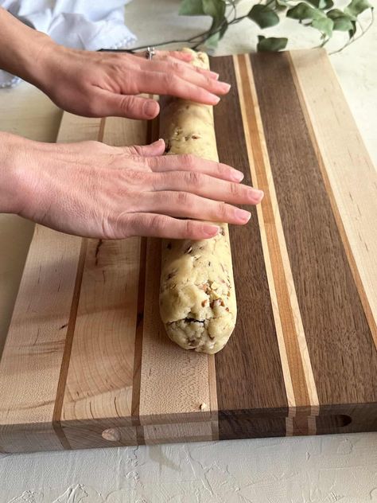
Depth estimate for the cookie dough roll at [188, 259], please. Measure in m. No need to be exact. 0.69 meters.
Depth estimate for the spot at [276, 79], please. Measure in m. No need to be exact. 0.95 meters.
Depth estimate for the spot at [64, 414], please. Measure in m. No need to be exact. 0.66 meters.
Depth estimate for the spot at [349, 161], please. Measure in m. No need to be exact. 0.83 meters.
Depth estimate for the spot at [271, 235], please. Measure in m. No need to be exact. 0.78 meters.
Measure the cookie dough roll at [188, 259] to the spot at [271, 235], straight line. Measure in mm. 112 millimeters.
